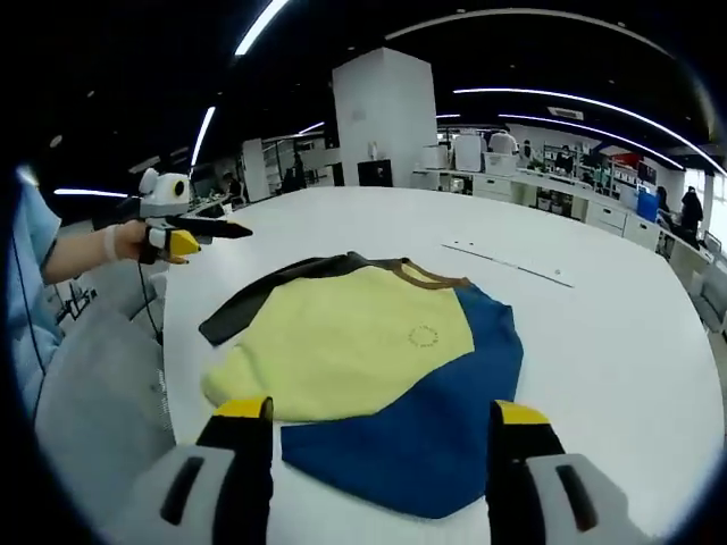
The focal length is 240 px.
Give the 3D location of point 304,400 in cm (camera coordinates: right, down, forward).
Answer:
(-6.6, 10.2, 19.8)

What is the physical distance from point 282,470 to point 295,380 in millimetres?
92

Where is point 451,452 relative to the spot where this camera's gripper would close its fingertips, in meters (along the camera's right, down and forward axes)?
(0.044, 0.064, 0.013)

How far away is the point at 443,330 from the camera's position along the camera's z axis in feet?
0.882

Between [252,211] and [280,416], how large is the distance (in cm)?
132.6

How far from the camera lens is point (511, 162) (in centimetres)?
178.2

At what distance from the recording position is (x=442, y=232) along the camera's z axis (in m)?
0.569

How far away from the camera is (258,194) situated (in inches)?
192.94

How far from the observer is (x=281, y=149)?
4.772m

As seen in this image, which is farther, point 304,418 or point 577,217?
point 577,217

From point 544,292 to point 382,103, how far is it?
112.70 inches

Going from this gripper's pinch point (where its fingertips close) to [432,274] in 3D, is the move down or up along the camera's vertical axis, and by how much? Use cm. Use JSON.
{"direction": "up", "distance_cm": 8.1}

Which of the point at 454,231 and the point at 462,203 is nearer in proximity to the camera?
the point at 454,231

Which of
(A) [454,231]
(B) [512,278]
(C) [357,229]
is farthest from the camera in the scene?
(C) [357,229]

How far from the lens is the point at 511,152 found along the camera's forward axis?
301.7 cm

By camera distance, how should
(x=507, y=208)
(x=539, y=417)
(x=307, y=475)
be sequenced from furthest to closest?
(x=507, y=208), (x=307, y=475), (x=539, y=417)

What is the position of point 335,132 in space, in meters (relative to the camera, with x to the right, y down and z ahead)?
(-0.590, -2.281, 2.903)

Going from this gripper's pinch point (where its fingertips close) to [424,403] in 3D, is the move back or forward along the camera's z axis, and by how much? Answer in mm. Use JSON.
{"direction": "forward", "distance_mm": 50}

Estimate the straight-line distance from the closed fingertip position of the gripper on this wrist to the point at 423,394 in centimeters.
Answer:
7.1

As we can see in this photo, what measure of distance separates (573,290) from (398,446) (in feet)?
1.241

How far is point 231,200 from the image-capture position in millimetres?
4183

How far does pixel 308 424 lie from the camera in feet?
0.600

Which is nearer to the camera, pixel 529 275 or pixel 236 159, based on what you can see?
pixel 529 275

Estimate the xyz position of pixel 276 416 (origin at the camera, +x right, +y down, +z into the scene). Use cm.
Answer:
(-9.2, 11.6, 18.5)

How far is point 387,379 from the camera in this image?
21.5cm

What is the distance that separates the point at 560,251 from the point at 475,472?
1.744ft

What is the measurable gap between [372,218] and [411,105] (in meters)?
2.626
